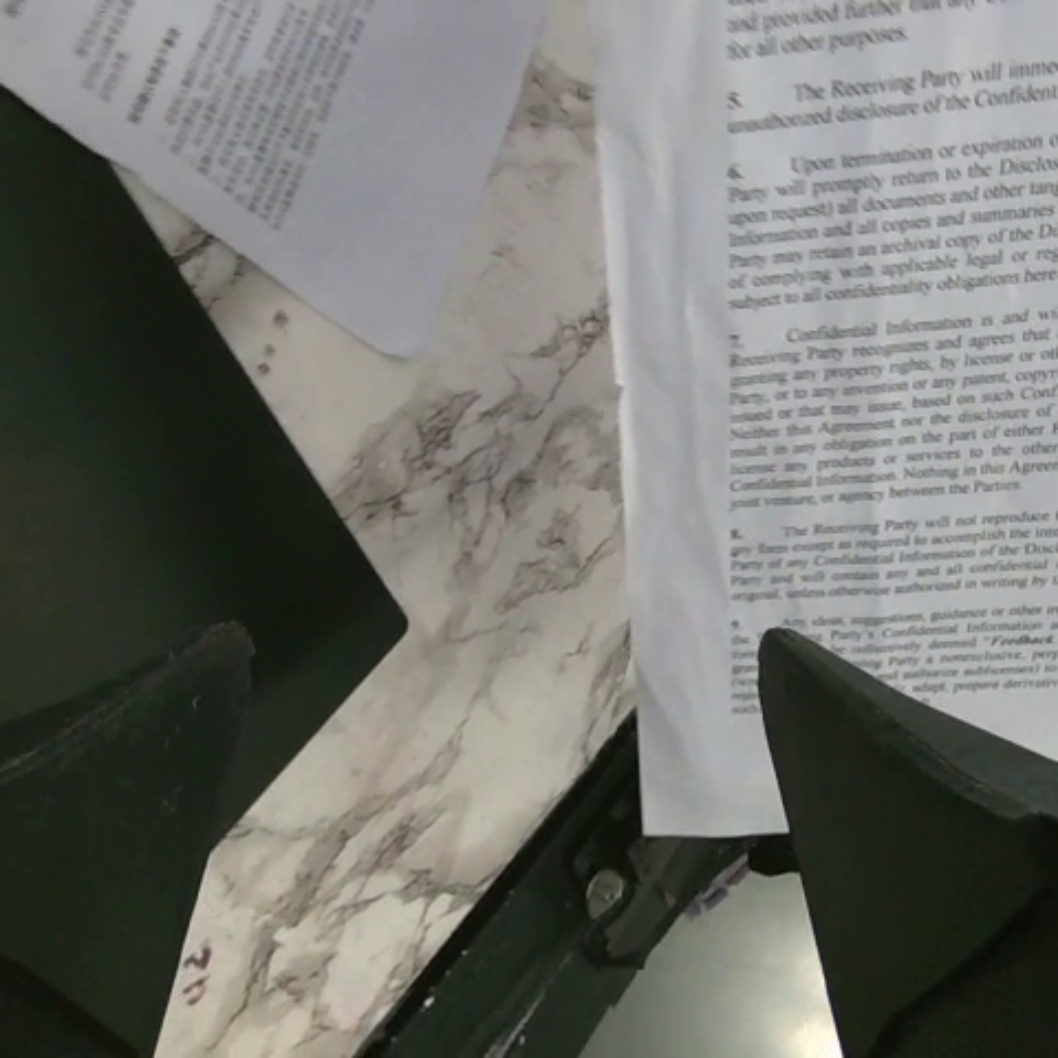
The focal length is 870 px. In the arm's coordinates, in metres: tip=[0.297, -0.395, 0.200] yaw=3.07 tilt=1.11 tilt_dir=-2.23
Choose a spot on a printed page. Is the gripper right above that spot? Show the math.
Printed page: at (922, 243)
Spot straight below the gripper: (89, 588)
Error right in the picture ~ 0.080 m
Error up in the picture ~ 0.079 m
Picture right, in the arm's axes = (cos(yaw), sin(yaw)) = (cos(3.07), sin(3.07)) = (-0.997, 0.072)
Picture up, in the arm's axes = (-sin(yaw), cos(yaw)) = (-0.072, -0.997)
Move = error right * picture right + error up * picture up = 0.080 * (-0.997, 0.072) + 0.079 * (-0.072, -0.997) = (-0.085, -0.073) m
New position = tip + move = (0.297, -0.395) + (-0.085, -0.073) = (0.212, -0.468) m
Length of the move = sqrt((-0.085)**2 + (-0.073)**2) = 0.112 m
Lined up (within 0.02 m)? 0.112 >= 0.02, so no
